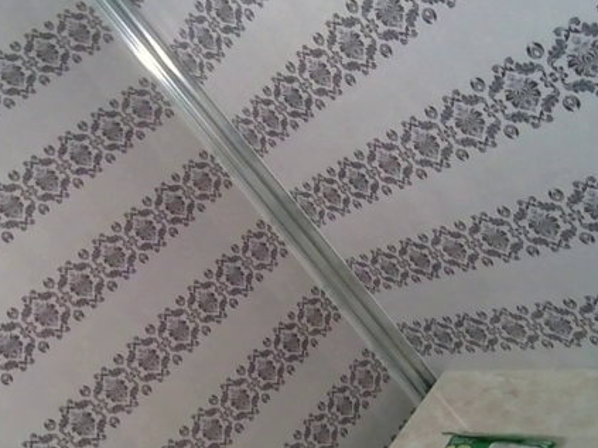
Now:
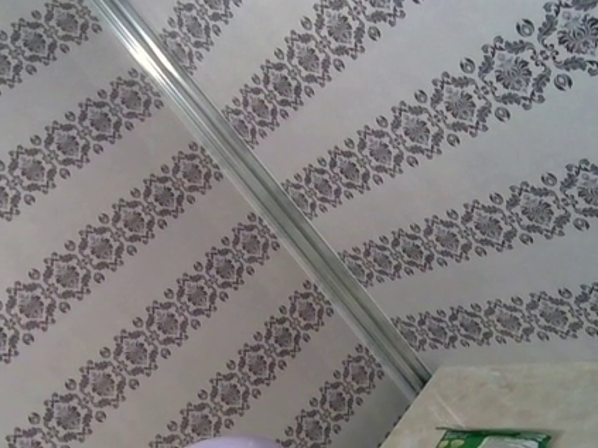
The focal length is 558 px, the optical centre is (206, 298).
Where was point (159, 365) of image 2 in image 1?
[170, 371]
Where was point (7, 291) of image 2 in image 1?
[23, 300]
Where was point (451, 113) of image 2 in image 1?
[461, 129]
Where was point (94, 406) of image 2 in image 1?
[107, 412]
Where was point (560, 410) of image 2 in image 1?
[564, 417]
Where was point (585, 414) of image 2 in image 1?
[589, 422]
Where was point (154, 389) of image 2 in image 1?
[166, 394]
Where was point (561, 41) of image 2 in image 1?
[571, 64]
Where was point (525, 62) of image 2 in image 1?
[534, 83]
